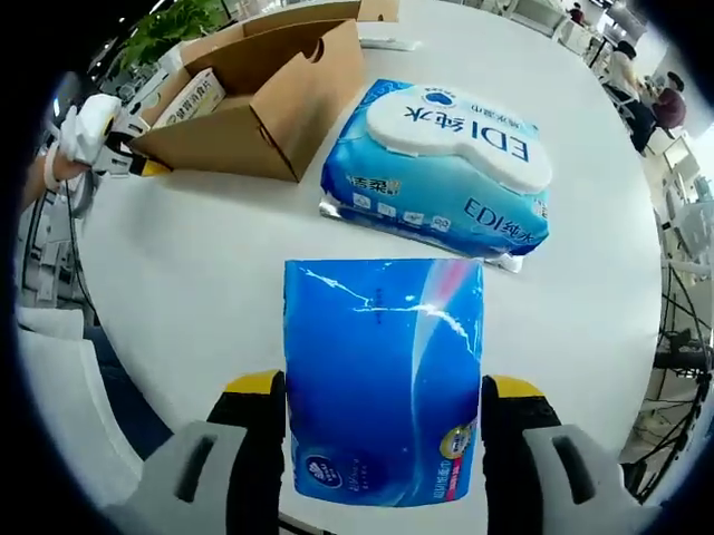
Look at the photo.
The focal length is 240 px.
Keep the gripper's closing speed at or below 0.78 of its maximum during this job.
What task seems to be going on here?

Picking up or moving packaged goods

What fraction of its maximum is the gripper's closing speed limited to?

The closing speed is limited to 0.78 of its maximum.

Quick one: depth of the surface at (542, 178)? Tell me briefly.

9.6 centimeters, roughly.

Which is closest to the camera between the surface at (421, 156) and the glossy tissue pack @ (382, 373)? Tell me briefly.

the glossy tissue pack @ (382, 373)

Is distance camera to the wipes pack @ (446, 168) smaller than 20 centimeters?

yes

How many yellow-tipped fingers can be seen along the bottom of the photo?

Two

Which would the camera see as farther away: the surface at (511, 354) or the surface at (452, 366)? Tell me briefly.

The surface at (511, 354) is more distant.

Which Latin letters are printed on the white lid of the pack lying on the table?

EDI

